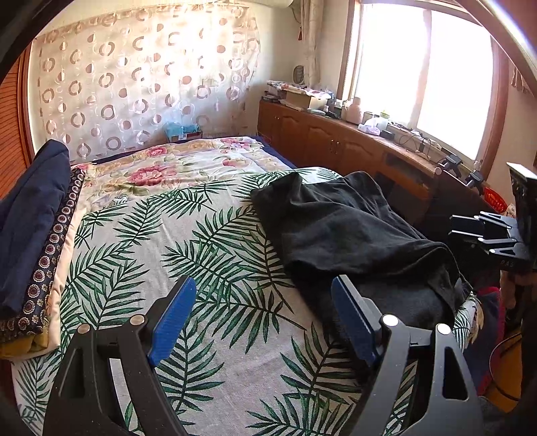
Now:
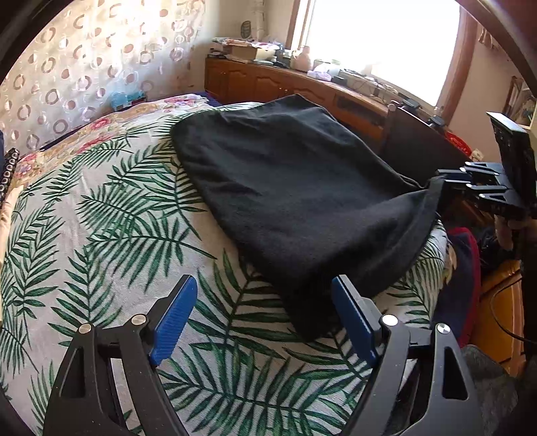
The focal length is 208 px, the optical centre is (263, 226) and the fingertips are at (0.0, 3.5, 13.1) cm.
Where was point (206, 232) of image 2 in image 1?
[297, 307]
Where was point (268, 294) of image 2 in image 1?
[343, 358]
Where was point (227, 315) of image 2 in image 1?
[313, 373]
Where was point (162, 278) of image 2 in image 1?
[262, 343]
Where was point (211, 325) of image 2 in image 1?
[300, 381]
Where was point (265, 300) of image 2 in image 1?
[341, 362]
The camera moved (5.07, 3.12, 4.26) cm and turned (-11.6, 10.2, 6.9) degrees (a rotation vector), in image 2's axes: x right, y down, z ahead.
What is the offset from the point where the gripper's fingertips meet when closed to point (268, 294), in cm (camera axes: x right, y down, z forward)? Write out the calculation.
Same point in image 1: (343, 358)
Lens distortion: too large to triangulate
Estimated depth ≈ 13.8 cm
Right of the camera ≈ 0.3 cm
Down from the camera ≈ 4.7 cm
Offset = (right, down, depth) − fingertips = (0.3, 4.7, 13.8) − (0.0, 3.5, 13.1) = (0.3, 1.2, 0.7) cm
Between the fingers? maybe
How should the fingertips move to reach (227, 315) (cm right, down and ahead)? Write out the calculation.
Same point in image 1: (313, 373)
Lens distortion: too large to triangulate
Estimated depth ≈ 12.4 cm
Right of the camera ≈ -2.3 cm
Down from the camera ≈ 5.7 cm
Offset = (right, down, depth) − fingertips = (-2.3, 5.7, 12.4) − (0.0, 3.5, 13.1) = (-2.3, 2.2, -0.7) cm
Between the fingers? no
